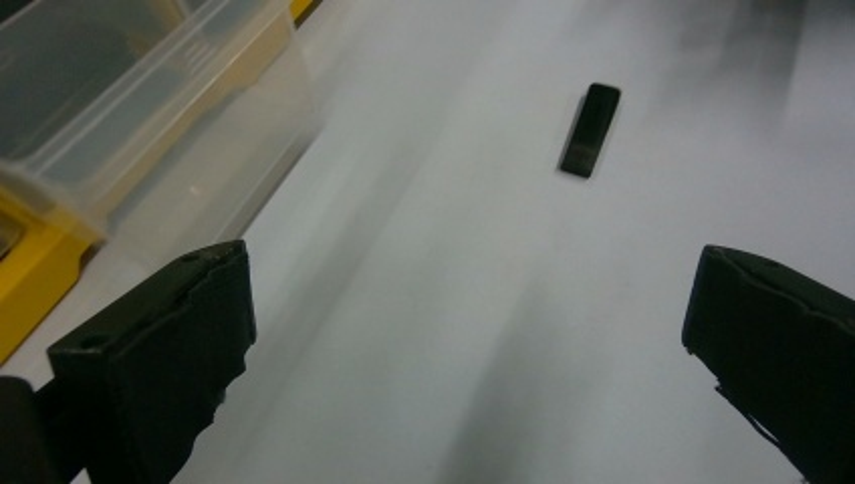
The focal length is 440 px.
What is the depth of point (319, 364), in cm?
18.8
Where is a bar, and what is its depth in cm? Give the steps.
Location: (589, 128)
Edge pixels: (574, 123), (606, 135)
Apparent span = sqrt((606 - 574)^2 + (135 - 123)^2) = 34 px
Actual span ≈ 1.8 cm
Distance from the camera = focal length * actual span / apparent span = 440 * 1.8 / 34 = 23.3 cm
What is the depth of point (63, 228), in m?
0.199
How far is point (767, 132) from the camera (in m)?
0.236
